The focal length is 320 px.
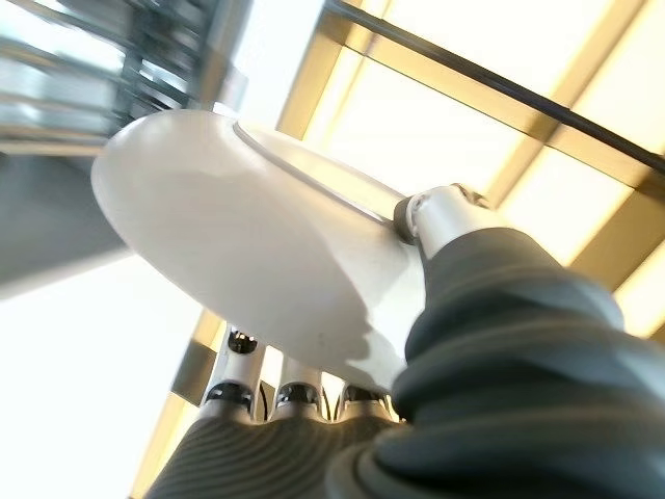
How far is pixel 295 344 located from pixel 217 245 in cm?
3.2

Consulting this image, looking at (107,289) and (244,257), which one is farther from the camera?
(107,289)

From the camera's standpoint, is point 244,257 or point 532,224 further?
point 532,224

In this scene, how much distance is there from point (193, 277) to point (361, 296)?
0.141 feet

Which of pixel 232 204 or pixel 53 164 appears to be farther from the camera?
pixel 53 164

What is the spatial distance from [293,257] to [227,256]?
0.02 m

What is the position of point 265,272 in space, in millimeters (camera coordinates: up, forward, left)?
(-4, 82, 15)

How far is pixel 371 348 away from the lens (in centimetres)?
8.2

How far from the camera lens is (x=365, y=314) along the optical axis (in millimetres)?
83

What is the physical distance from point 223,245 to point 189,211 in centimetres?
1.3

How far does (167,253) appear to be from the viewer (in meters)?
0.08

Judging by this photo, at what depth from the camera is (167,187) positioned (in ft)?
0.28

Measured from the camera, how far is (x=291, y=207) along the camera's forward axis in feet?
0.29

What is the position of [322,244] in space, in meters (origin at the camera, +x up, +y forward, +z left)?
(0.003, 0.086, 0.001)

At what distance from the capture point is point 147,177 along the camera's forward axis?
84 millimetres

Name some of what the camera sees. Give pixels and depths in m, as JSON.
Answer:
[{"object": "plate", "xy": [250, 239], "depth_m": 0.083}]

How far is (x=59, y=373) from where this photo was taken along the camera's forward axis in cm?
27.7

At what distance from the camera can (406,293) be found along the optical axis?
8.8 cm
